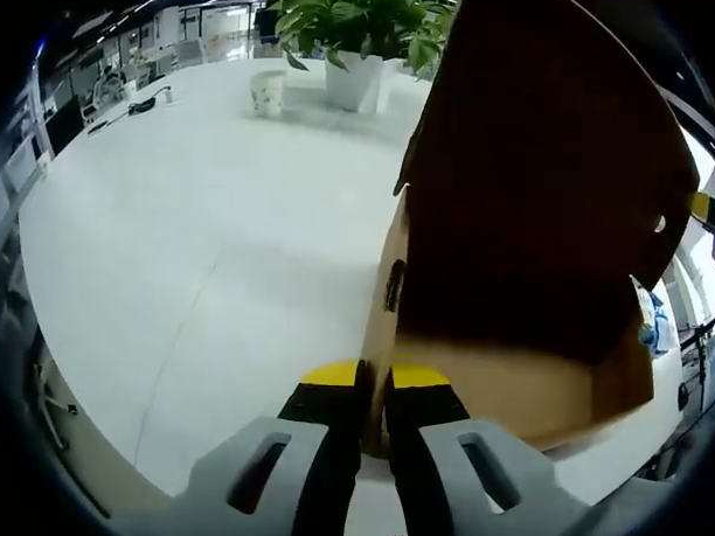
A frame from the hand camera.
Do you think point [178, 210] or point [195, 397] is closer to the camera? point [195, 397]
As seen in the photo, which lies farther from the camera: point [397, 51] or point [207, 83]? point [207, 83]
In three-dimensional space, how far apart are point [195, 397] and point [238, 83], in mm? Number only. 768
